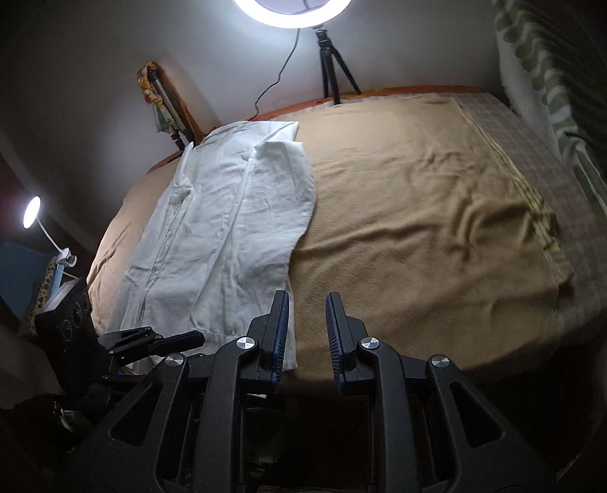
Tell me if the shirt at 235,227 is nearer to the camera than 0.5 m.
yep
The shirt at 235,227 from the spot at pixel 418,258, distance? Round it.
roughly 0.24 m
If I'm looking through this camera, how far away is the spot at pixel 181,60? Round it.
roughly 0.45 m
Any idea how far the spot at pixel 219,63 is from the spot at pixel 434,358? Round it.
roughly 0.73 m
Depth to the spot at pixel 219,63, please. Round it.
roughly 0.48 m
Work out which of the spot at pixel 321,83 and the spot at pixel 418,258 is closer to the camera.
the spot at pixel 418,258
